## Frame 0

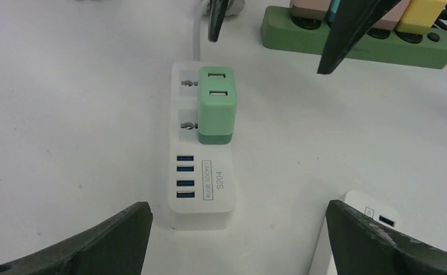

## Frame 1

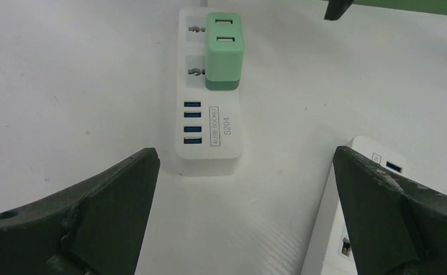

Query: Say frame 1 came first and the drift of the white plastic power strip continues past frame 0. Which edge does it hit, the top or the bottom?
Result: the bottom
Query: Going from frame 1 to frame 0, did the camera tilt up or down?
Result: up
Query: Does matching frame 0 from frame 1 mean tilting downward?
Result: no
